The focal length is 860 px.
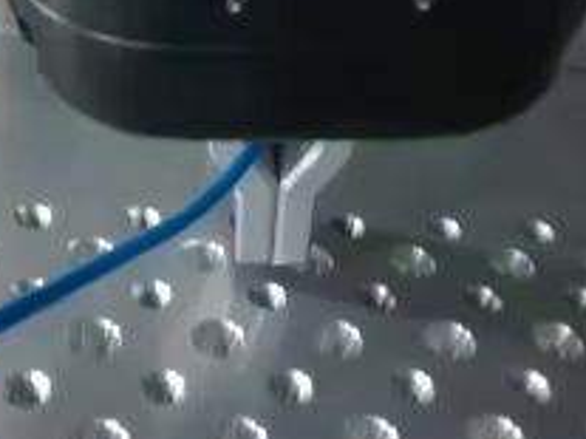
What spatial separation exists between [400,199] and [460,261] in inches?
0.77

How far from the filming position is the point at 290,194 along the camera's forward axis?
0.13 m

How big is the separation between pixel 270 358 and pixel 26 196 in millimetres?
56

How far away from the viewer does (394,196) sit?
7.09 inches

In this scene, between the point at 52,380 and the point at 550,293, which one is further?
the point at 550,293

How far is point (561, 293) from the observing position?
167 mm

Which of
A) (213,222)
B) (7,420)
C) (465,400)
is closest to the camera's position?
(7,420)

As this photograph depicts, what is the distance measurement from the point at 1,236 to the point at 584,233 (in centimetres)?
11.6

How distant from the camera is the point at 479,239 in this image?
0.575 ft

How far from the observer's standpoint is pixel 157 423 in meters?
0.12

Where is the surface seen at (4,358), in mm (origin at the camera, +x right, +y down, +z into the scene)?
(-43, 21, 126)

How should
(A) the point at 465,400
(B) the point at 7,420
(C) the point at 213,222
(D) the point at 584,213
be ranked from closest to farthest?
(B) the point at 7,420, (A) the point at 465,400, (C) the point at 213,222, (D) the point at 584,213

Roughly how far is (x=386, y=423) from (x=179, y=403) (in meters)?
0.03

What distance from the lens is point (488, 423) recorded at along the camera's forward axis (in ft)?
0.45

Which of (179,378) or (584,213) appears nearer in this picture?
(179,378)

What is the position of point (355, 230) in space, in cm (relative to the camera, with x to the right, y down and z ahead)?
(1.2, 0.2, 16.9)

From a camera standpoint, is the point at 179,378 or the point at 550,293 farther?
the point at 550,293

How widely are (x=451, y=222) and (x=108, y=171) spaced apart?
0.07 meters

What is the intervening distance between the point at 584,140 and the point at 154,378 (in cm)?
13.1

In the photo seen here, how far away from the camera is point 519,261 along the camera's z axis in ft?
0.56

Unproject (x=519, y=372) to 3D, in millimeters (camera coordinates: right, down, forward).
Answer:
(37, 25, 149)

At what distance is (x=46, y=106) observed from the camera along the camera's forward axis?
180 millimetres

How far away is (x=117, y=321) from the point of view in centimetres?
13.7
